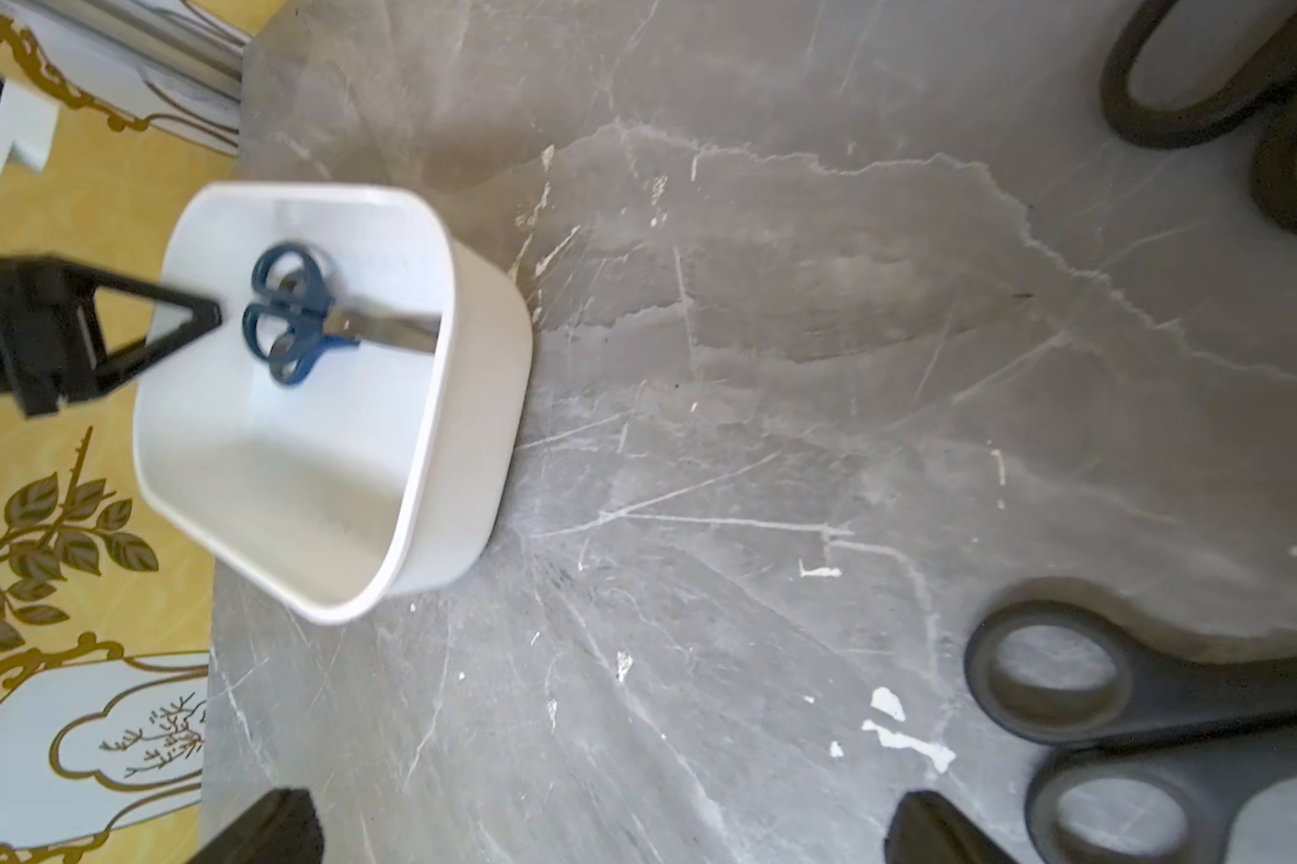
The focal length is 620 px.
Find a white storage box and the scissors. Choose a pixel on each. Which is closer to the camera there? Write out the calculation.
White storage box: pixel (334, 480), depth: about 34.9 cm
Scissors: pixel (1194, 729), depth: about 13.9 cm
Comparison: 13.9 < 34.9
Closer to the camera: scissors
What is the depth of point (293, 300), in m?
0.346
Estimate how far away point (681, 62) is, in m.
0.245
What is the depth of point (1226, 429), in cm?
14.1
